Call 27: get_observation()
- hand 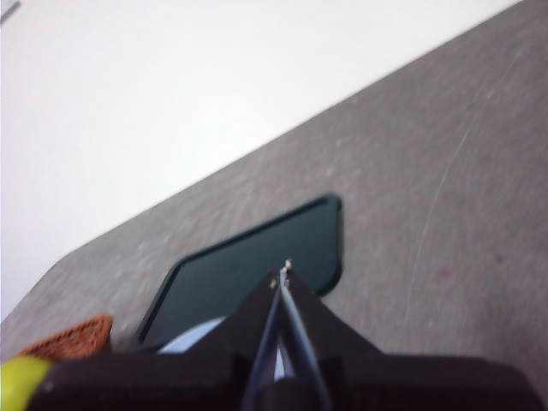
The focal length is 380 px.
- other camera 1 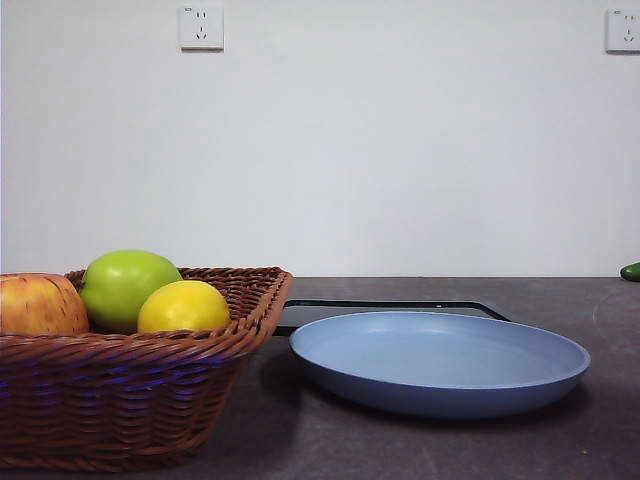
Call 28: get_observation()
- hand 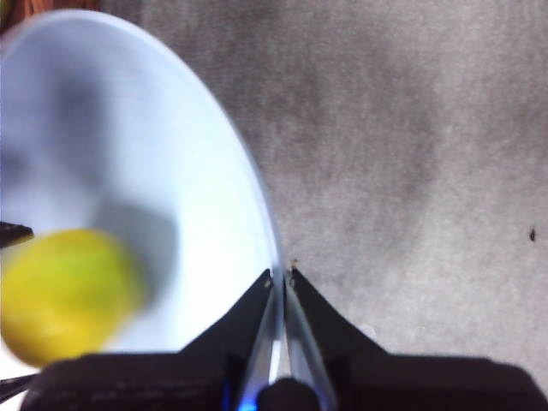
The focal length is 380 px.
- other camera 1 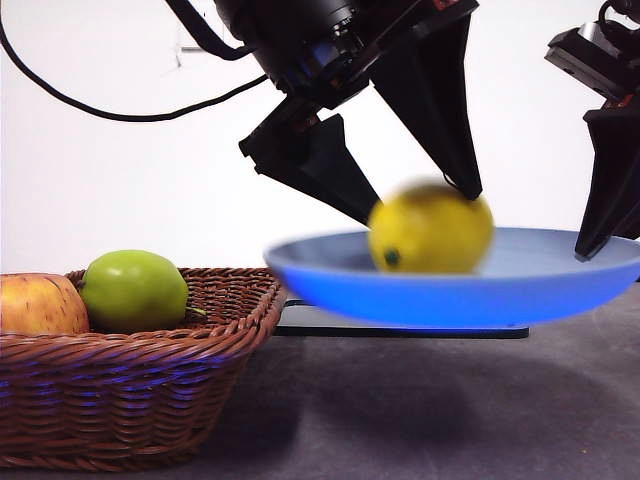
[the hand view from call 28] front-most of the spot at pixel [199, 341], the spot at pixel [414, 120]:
The spot at pixel [199, 341]
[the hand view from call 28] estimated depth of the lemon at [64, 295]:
16.4 cm
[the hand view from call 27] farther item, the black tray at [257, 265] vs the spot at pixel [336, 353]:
The black tray at [257, 265]
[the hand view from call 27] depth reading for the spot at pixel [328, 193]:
48.3 cm
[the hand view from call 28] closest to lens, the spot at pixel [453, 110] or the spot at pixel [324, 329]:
The spot at pixel [324, 329]
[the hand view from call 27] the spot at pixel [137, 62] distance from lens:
76.2 cm
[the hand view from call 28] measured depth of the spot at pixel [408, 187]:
19.9 cm
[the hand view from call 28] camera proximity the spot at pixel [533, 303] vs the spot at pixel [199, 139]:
The spot at pixel [199, 139]
